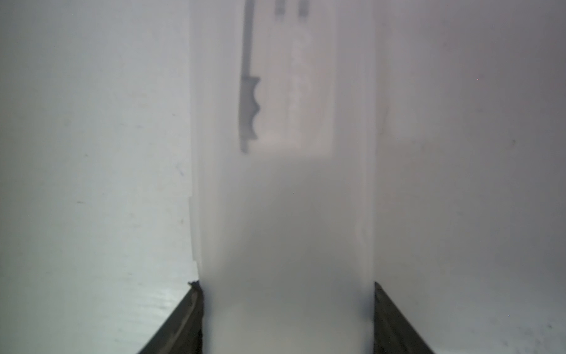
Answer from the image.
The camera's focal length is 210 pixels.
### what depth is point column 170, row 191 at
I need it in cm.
10.4 centimeters

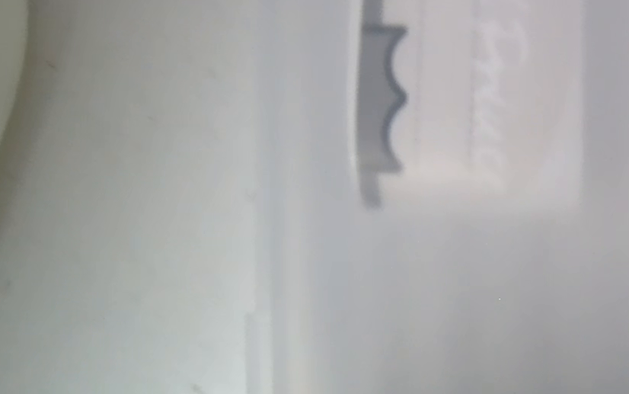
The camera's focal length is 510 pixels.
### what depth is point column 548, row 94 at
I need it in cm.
8.5 centimeters

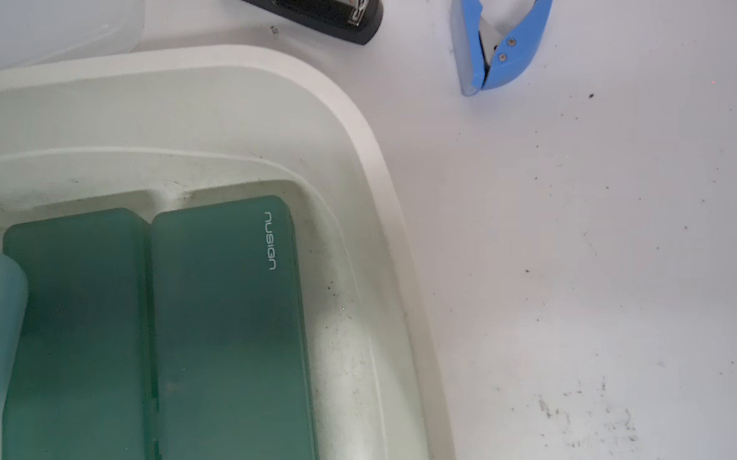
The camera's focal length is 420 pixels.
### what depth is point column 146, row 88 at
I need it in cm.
17.1 centimeters

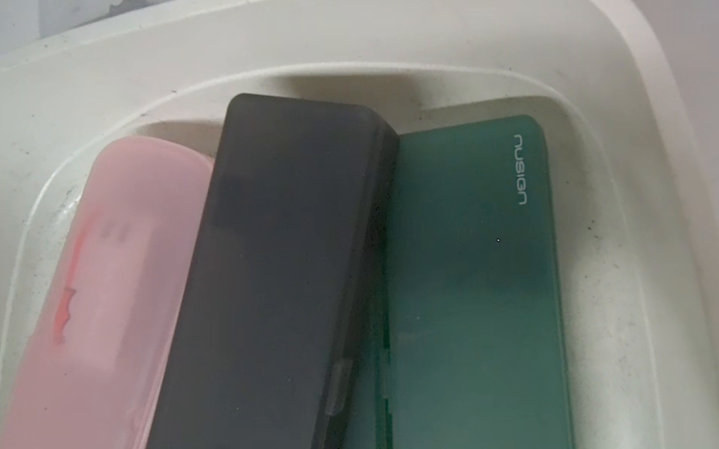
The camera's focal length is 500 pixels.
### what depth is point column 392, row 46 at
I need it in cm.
21.1 centimeters

